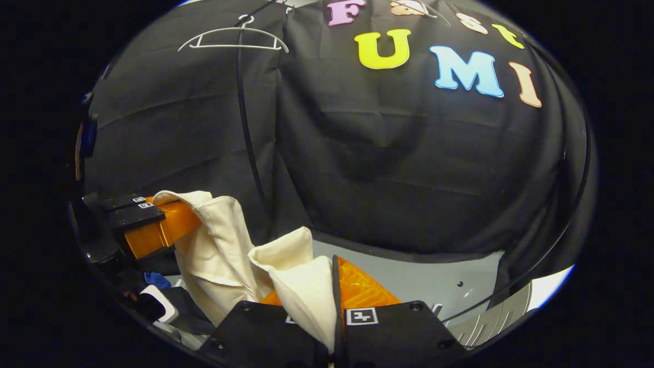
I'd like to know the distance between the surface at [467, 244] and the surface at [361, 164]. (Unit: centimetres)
~82.4 centimetres.

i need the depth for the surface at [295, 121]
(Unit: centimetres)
~91.4 centimetres.

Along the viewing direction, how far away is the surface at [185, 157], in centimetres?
~59.9 centimetres.

